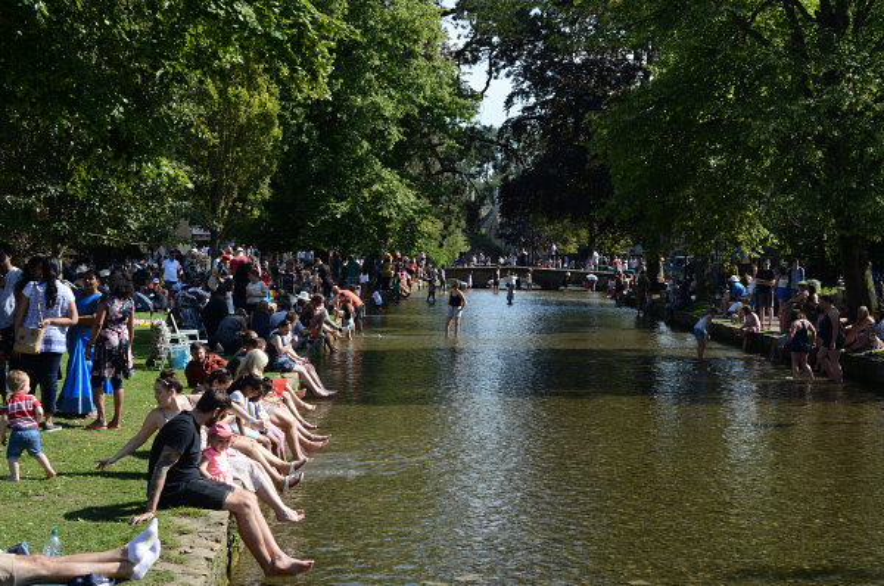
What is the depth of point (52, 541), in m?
6.496
